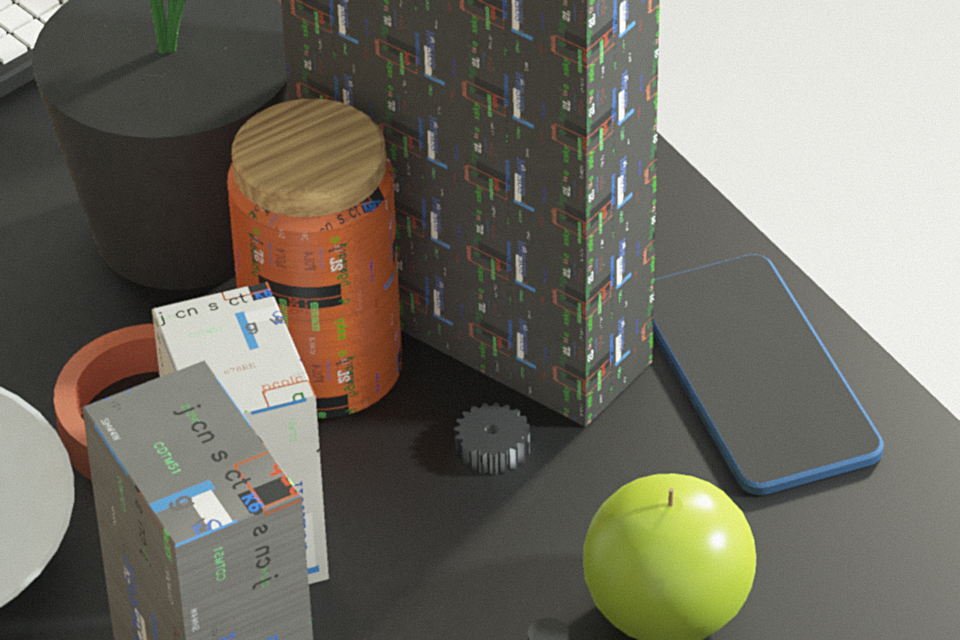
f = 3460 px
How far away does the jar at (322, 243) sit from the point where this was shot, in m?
Approx. 1.65 meters.
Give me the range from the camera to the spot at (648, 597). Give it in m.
Approx. 1.58 meters.
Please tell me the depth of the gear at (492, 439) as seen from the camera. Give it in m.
Approx. 1.71 meters.
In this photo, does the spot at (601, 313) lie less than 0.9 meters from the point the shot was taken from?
No.
